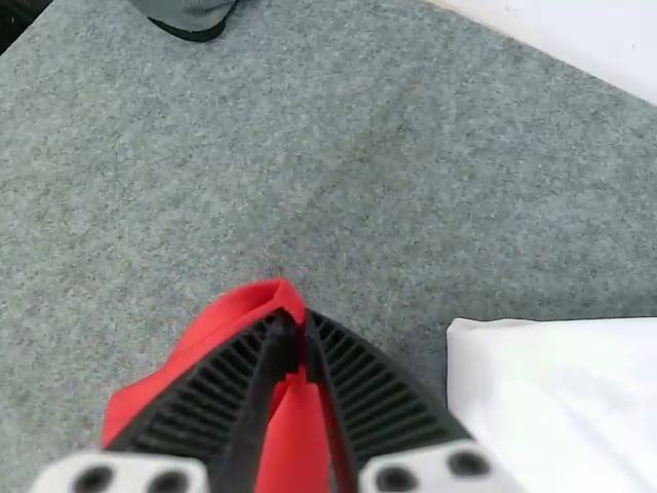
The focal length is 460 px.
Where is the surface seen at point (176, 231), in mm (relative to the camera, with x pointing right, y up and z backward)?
(-98, 6, -312)

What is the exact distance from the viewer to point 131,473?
2.87 inches

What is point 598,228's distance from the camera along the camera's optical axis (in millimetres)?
256

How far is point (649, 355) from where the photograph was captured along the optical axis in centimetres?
23.7

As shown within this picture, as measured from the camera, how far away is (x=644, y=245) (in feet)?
0.824

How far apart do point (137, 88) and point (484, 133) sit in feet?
0.791

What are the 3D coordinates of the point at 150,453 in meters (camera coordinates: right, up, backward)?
(-0.029, -0.036, -0.080)

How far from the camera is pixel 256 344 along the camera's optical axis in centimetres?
11.9

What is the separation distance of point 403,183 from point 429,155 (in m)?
0.023

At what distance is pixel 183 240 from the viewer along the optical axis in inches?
12.19

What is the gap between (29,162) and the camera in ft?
1.137

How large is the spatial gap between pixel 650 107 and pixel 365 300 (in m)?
0.194

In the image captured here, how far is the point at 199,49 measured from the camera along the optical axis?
33.0cm

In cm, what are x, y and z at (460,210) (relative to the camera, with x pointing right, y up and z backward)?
(8.1, 1.8, -27.4)

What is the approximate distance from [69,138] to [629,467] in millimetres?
405

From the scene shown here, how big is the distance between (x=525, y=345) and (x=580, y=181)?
9.7cm

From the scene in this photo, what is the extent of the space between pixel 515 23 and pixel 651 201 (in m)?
0.136

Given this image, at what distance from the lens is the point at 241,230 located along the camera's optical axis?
0.988 ft
